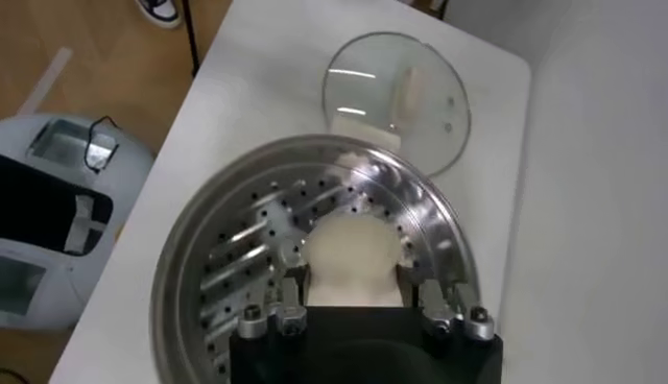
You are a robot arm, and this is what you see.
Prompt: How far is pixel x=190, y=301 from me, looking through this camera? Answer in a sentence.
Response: I'd estimate 333mm.

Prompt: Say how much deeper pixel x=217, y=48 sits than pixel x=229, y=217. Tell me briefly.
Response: Looks like 211mm.

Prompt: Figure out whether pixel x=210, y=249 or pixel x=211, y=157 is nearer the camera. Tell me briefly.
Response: pixel x=210, y=249

